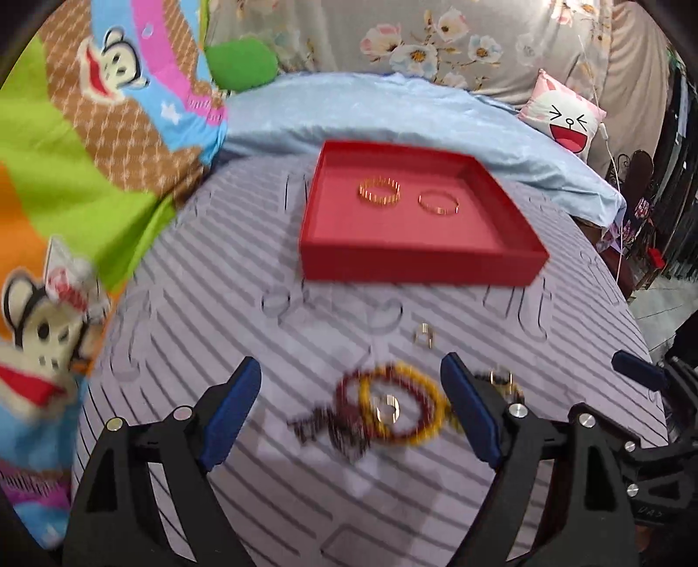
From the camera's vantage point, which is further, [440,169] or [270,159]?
[270,159]

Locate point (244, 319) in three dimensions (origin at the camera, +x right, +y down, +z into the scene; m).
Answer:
(-0.088, 0.030, 0.216)

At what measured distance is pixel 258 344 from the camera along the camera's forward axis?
7.97 inches

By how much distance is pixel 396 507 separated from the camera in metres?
0.127

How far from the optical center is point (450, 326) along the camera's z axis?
0.220 m

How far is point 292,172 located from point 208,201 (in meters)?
0.135

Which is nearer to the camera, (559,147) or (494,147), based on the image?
(494,147)

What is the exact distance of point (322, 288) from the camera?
0.242 m

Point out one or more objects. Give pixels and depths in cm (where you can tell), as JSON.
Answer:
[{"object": "light blue quilt", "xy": [393, 114], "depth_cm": 54.5}, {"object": "cat-face cushion", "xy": [563, 118]}, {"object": "red tray", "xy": [419, 264], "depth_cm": 22.3}, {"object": "gold ring", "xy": [387, 409]}, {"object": "cartoon monkey blanket", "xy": [87, 131]}]

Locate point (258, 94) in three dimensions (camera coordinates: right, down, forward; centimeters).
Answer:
(-30.5, -63.9, 70.3)

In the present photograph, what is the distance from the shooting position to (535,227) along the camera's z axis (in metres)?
0.331

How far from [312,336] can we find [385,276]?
0.083 metres

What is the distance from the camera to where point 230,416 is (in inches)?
3.16

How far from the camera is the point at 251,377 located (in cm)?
10.5

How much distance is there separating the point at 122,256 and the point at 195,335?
197 mm

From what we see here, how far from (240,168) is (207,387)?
0.366 meters

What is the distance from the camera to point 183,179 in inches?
14.17

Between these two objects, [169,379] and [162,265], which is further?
[162,265]
